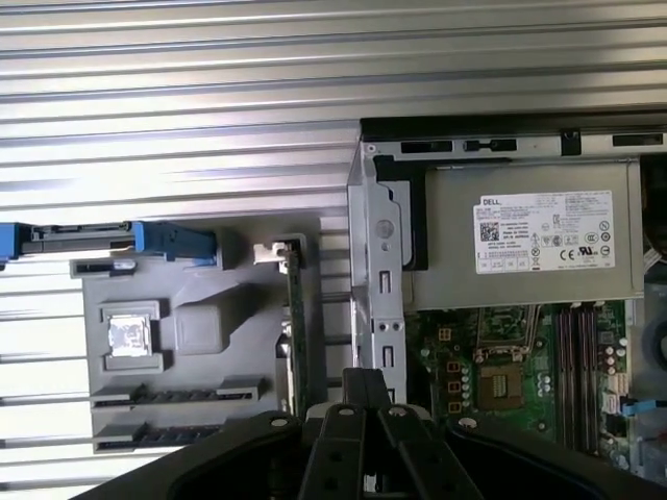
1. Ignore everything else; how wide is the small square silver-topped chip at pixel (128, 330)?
1.4 inches
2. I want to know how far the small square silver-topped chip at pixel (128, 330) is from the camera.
14.1 inches
